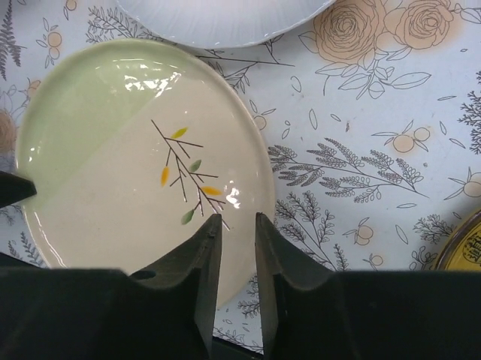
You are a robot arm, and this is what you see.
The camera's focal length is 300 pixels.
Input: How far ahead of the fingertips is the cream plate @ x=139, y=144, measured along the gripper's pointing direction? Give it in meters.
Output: ~0.077 meters
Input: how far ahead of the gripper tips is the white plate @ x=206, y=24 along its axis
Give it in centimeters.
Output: ~8.8 centimeters
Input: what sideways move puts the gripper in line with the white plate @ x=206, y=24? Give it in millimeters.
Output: 18 millimeters to the left
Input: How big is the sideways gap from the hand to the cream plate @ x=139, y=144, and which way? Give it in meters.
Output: 0.072 meters to the left
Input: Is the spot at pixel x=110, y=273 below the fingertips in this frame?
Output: yes
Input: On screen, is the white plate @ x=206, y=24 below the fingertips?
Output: no
